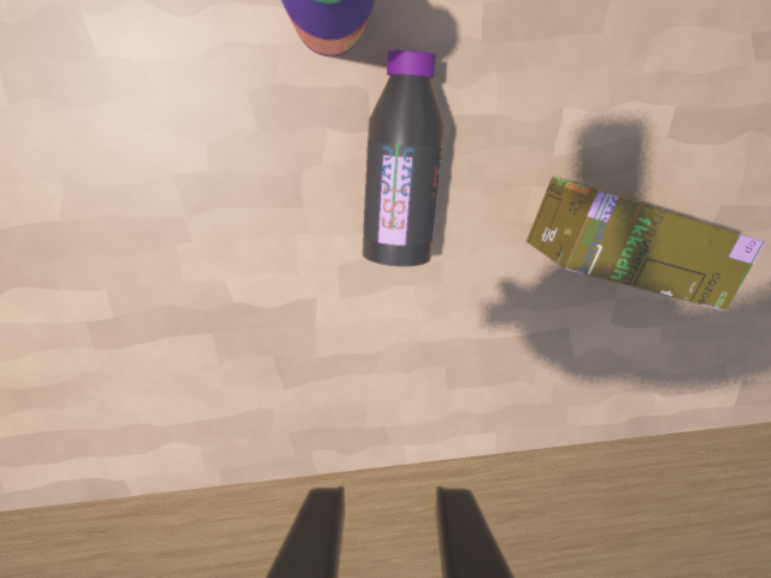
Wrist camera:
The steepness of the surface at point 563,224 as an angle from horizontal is 90°.
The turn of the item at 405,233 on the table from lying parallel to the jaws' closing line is 86°.
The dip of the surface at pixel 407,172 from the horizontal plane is 1°.
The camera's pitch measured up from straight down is 22°.
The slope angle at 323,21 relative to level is 72°.
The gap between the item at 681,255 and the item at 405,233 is 8.1 centimeters.
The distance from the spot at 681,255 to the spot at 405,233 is 18.5 centimeters.
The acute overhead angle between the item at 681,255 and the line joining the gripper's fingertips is 16°.
